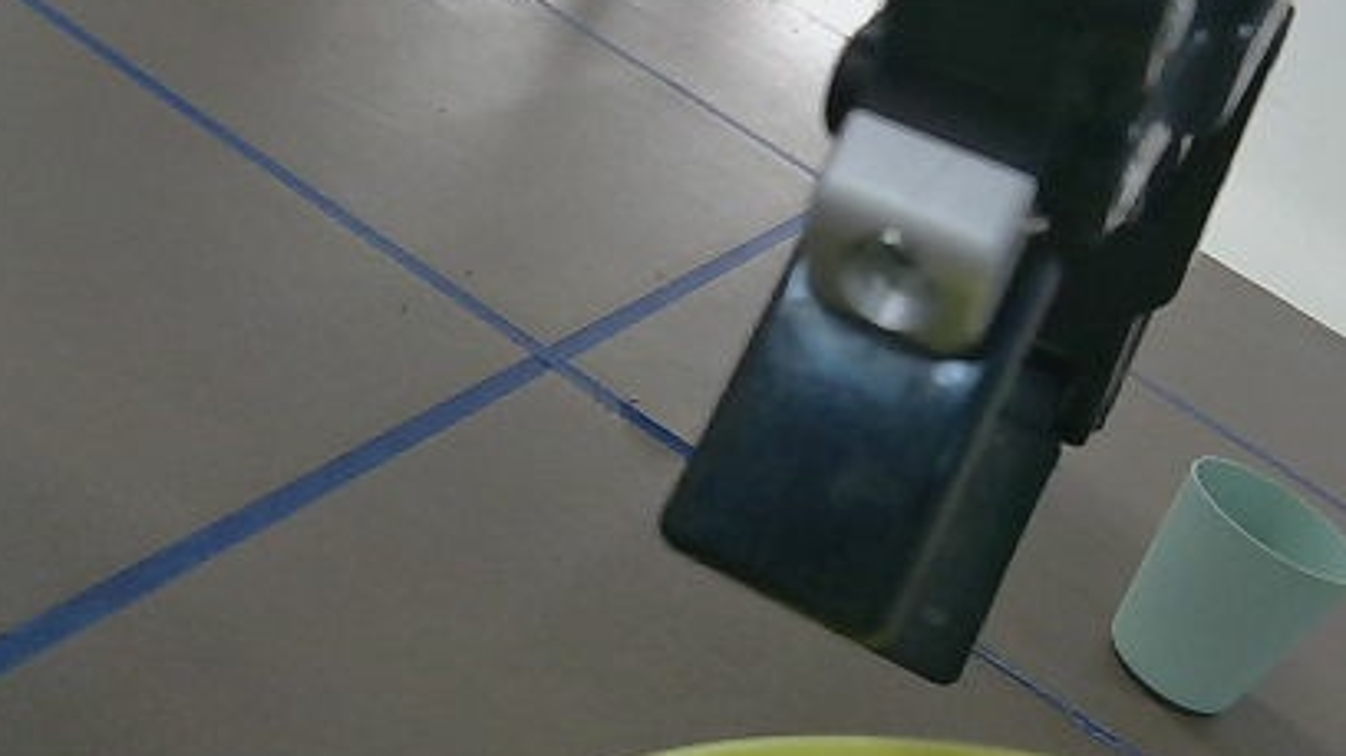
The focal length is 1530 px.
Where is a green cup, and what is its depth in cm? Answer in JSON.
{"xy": [1245, 569], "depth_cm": 59.8}
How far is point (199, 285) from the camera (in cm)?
55.6
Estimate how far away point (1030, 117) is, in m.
0.138
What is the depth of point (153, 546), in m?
0.435
